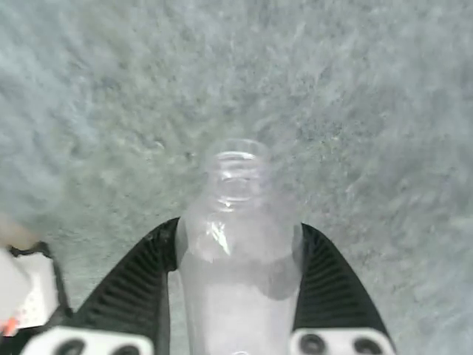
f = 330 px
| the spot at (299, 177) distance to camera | 7.3 in |
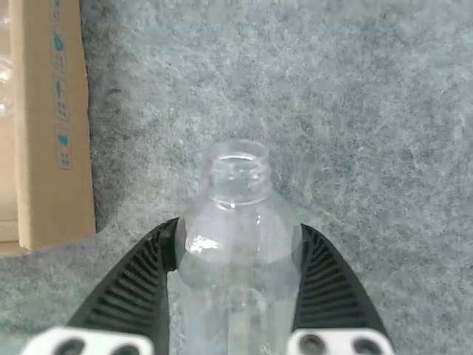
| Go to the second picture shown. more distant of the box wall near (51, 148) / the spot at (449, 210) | The spot at (449, 210) |
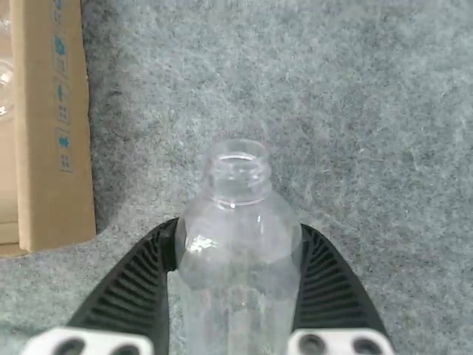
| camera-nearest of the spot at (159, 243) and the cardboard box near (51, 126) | The spot at (159, 243) |
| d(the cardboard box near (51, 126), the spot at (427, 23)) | 8.2 in |
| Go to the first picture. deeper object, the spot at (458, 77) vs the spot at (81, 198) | The spot at (81, 198) |
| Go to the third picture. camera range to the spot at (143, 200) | 7.4 in |
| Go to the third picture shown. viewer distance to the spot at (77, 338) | 2.9 in |
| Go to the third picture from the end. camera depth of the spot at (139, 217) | 8.1 in |
